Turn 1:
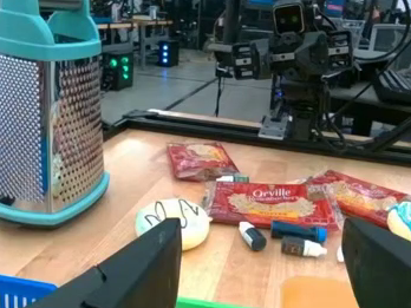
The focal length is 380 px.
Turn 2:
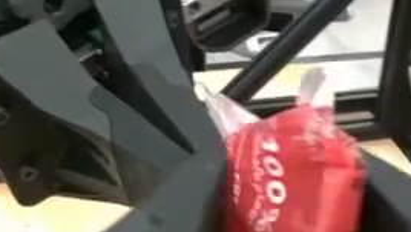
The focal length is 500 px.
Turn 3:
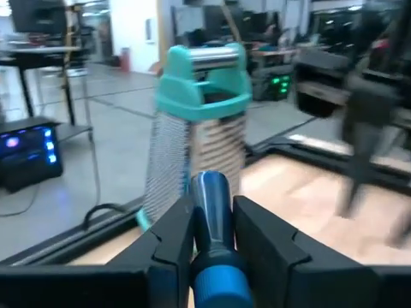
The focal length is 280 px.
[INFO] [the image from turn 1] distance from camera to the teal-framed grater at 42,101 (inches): 15.5
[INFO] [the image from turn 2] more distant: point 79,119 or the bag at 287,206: point 79,119
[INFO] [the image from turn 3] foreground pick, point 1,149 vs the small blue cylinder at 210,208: small blue cylinder at 210,208
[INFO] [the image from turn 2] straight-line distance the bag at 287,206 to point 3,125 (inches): 3.6
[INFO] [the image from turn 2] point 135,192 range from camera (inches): 5.5
